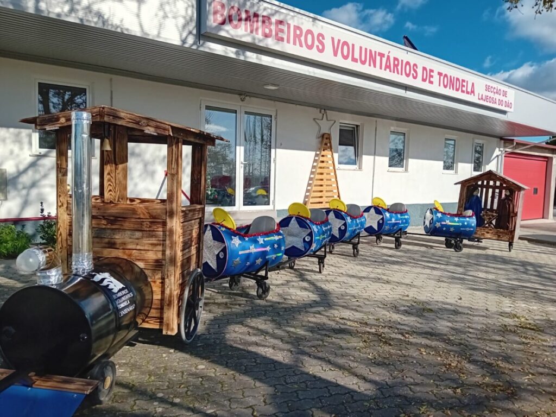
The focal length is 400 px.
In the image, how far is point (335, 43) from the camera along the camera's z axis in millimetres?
7969

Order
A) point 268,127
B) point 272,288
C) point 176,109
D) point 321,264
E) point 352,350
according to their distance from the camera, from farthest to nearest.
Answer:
point 268,127 → point 176,109 → point 321,264 → point 272,288 → point 352,350

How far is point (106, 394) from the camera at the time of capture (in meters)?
2.77

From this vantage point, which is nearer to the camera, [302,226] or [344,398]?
[344,398]

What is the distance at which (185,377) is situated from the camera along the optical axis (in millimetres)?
3234

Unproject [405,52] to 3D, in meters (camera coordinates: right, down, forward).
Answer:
(3.01, -3.66, 9.42)

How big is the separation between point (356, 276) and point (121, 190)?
422 cm

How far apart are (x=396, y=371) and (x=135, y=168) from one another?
6.26 m

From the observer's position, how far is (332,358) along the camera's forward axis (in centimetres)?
366

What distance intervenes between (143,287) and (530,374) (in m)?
3.44

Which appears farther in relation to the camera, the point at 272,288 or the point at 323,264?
the point at 323,264

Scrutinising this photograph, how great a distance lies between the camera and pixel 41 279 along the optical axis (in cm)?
256

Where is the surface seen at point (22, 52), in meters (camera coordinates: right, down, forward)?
(-4.13, -2.52, 6.46)

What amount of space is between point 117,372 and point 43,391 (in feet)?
3.17

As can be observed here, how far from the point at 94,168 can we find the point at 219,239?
3918 millimetres

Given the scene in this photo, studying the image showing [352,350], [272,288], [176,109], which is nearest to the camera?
[352,350]

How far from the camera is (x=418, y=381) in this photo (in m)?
3.29

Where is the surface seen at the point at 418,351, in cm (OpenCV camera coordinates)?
(136, 138, 385)

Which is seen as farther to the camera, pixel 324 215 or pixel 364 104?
pixel 364 104

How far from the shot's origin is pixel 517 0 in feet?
16.4

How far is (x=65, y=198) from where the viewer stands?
3.49 meters

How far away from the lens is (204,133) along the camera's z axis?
3.87 m

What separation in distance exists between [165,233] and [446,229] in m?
7.87
